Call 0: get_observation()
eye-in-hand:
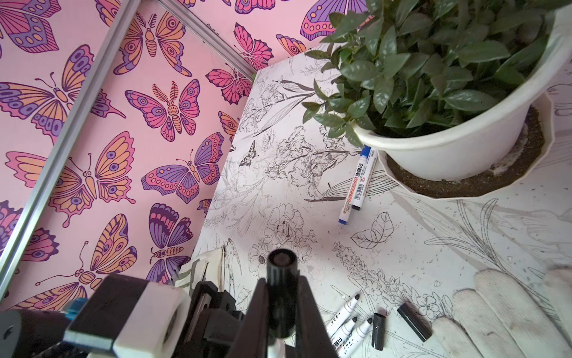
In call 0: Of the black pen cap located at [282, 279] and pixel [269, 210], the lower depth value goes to the black pen cap located at [282, 279].
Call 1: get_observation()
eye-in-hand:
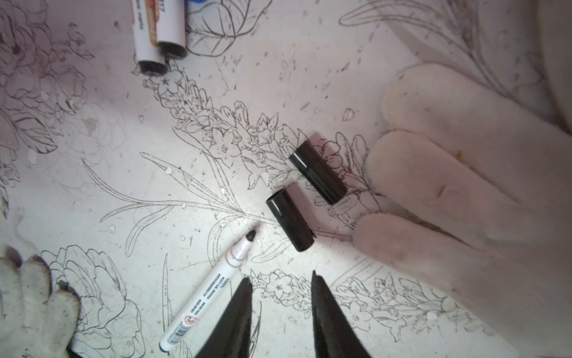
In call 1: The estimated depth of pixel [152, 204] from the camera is 14.7cm.
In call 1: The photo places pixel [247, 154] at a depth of 12.4cm.
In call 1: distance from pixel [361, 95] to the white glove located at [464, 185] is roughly 6.3cm
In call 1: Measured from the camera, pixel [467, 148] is 9.3cm away.
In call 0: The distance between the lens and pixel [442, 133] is 14.5cm.
